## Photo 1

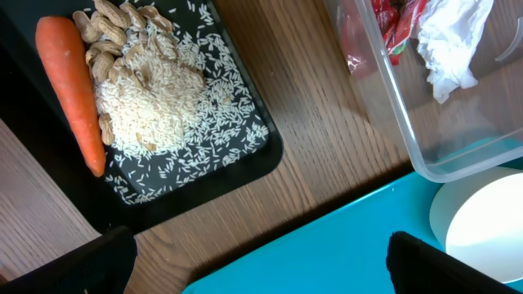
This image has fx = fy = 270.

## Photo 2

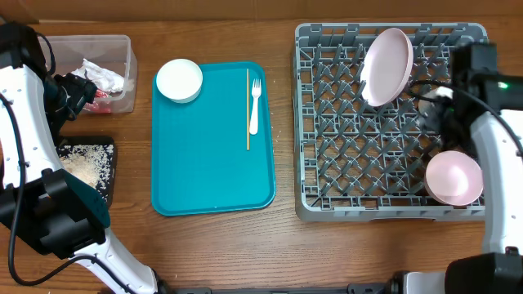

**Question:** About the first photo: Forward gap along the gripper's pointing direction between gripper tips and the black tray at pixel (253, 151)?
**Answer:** 0.160 metres

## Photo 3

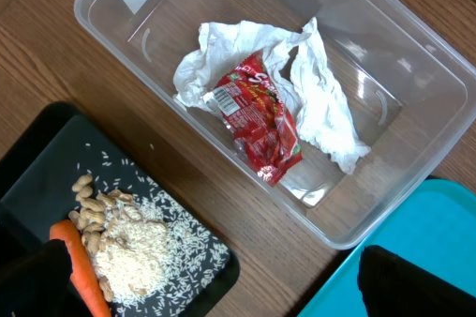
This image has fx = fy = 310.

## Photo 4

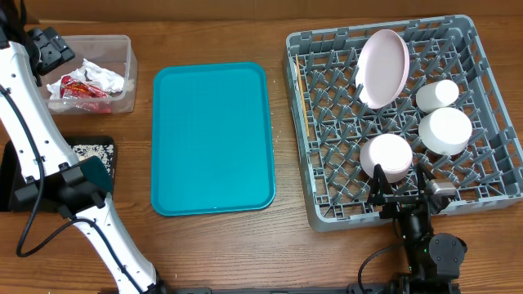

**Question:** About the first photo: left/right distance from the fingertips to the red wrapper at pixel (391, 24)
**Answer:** 0.102 metres right

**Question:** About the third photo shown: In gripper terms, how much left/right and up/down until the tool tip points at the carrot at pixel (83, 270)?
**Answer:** 0.146 metres left, 0.195 metres down

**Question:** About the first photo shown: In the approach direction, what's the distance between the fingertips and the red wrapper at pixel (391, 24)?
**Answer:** 0.159 metres

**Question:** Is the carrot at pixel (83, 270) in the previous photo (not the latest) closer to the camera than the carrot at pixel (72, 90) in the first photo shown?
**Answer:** No

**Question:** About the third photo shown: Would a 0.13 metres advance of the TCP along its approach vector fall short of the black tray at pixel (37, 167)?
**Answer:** Yes

